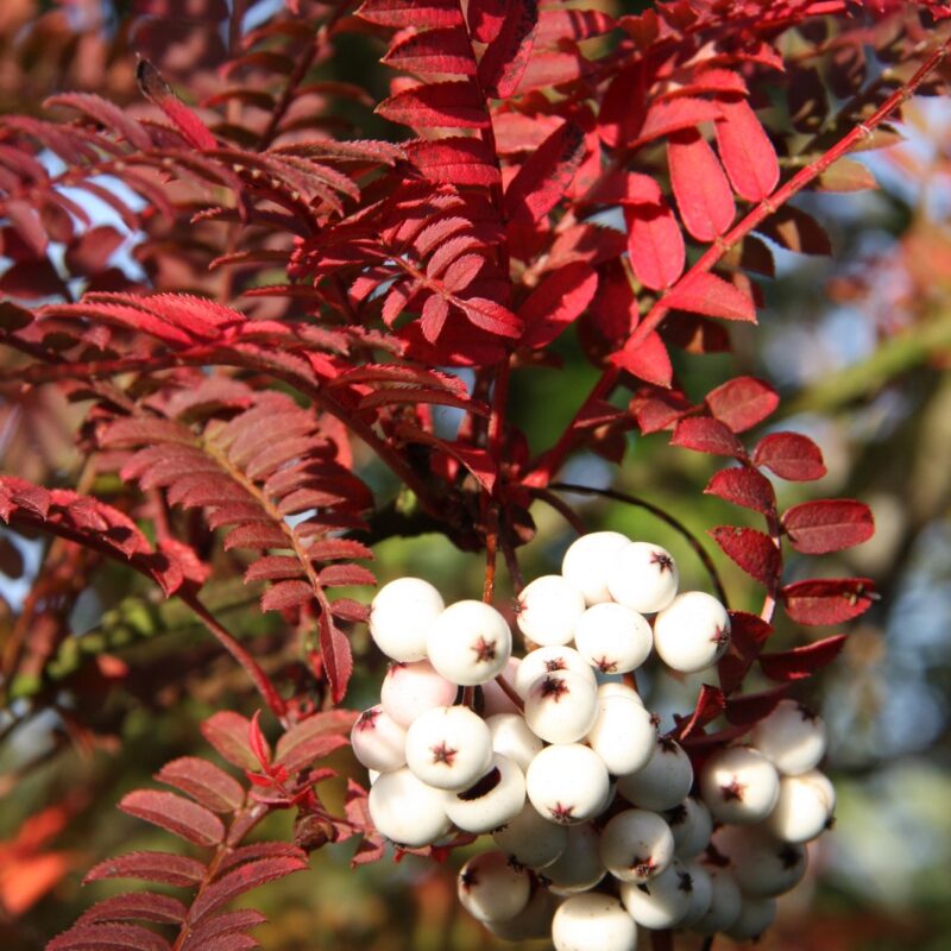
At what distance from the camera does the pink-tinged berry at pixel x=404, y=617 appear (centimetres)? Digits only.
20.7
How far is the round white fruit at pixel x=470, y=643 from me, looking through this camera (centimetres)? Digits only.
19.9
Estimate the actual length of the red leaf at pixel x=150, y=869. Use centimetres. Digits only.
1.4
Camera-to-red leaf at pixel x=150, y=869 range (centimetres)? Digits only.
21.3
